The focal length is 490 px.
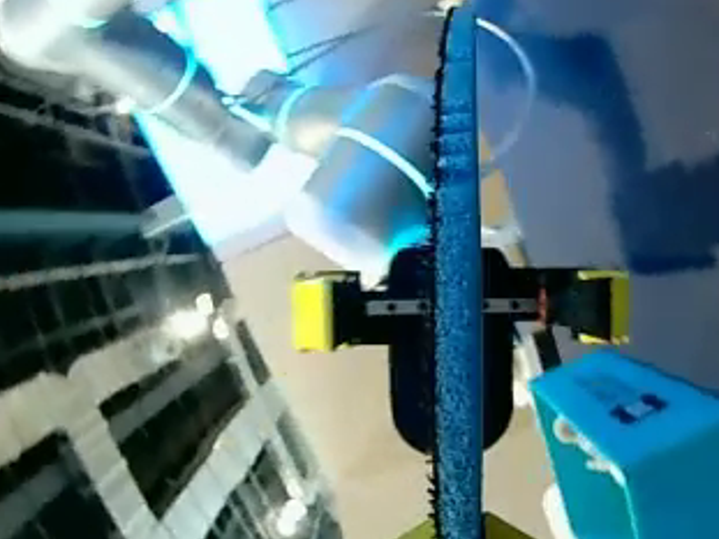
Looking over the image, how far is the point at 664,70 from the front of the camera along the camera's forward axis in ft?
1.067

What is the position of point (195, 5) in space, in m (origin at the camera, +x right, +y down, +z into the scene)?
(-0.667, -0.995, 1.595)

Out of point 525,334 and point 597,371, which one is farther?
point 525,334

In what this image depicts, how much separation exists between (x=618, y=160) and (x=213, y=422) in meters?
6.202

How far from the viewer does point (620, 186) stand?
483 millimetres

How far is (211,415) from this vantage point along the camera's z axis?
592.7 cm

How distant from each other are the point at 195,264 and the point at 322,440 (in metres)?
4.304

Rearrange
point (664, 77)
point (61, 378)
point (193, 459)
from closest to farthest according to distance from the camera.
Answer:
1. point (664, 77)
2. point (61, 378)
3. point (193, 459)

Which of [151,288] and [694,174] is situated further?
[151,288]

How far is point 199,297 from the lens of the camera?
20.909 feet

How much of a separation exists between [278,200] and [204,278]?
4.640 metres

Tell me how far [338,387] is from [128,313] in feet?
11.883

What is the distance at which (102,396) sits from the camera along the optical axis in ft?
14.406

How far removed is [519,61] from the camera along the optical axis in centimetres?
66.2

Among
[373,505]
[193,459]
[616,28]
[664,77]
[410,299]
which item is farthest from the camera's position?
[193,459]

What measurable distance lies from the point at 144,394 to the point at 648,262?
543.5 cm

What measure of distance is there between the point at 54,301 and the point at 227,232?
321.4 cm

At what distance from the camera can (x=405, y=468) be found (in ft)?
8.869

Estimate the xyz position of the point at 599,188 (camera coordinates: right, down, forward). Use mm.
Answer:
(286, -106, 539)

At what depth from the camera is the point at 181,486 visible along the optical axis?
4899 mm

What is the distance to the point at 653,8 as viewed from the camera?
0.304m

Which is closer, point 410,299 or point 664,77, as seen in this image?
point 410,299

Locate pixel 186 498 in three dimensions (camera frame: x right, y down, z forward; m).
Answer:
(-2.082, 2.458, 4.869)
